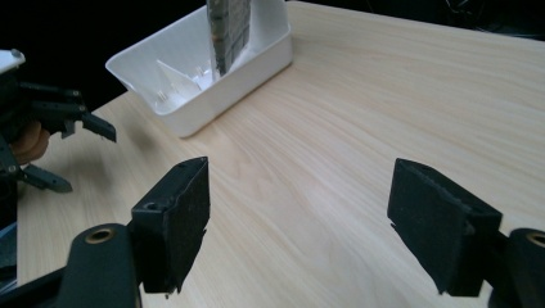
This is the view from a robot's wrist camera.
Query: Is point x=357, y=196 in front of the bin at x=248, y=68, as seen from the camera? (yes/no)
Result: yes
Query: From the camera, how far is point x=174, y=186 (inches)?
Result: 3.0
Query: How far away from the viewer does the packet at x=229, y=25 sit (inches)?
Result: 13.5
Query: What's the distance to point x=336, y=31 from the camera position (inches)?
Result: 18.4
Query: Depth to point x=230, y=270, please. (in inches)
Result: 9.2
